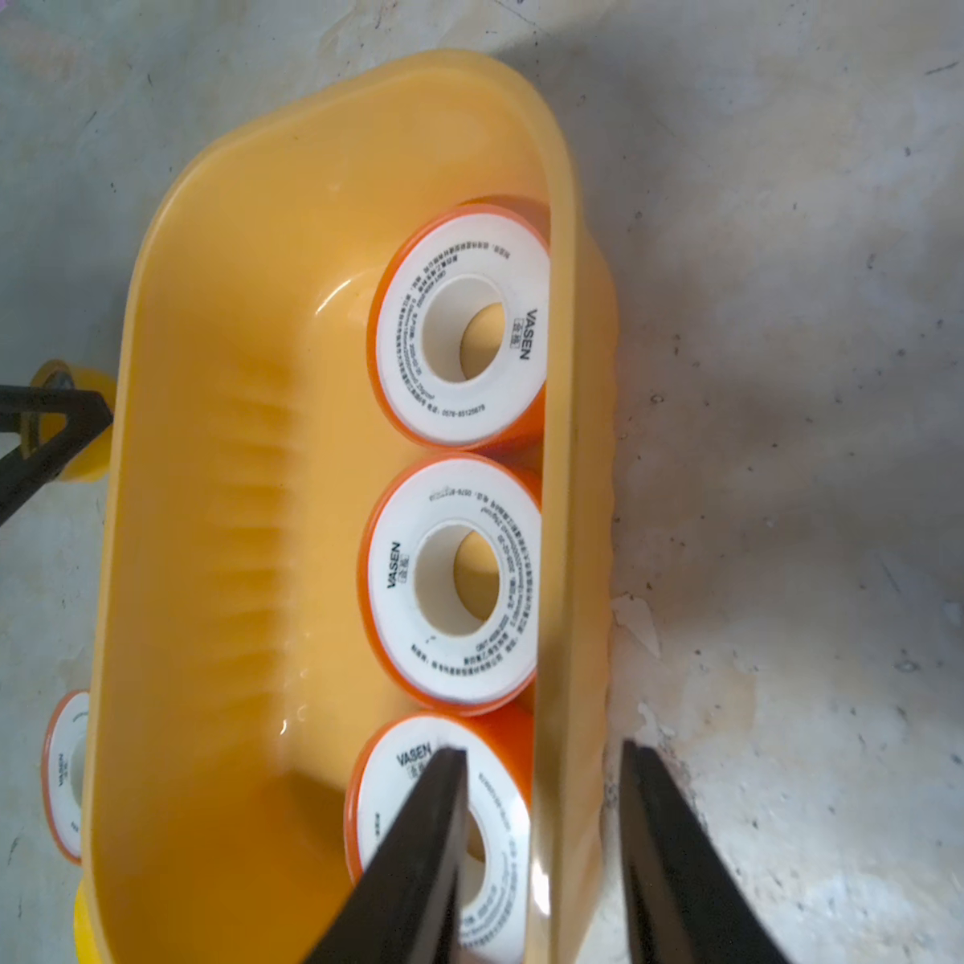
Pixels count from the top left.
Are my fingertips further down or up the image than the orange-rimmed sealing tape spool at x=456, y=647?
down
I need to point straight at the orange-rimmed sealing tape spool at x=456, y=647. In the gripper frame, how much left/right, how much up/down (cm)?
left by 2.0 cm / down by 2.4 cm
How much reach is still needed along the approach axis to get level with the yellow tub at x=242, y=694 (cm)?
7.9 cm
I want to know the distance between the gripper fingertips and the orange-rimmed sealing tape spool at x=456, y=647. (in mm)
64 mm
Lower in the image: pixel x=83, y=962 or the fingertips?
pixel x=83, y=962
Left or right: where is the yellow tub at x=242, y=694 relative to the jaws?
left
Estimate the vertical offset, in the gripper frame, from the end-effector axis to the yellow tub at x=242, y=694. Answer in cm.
down by 6.9 cm
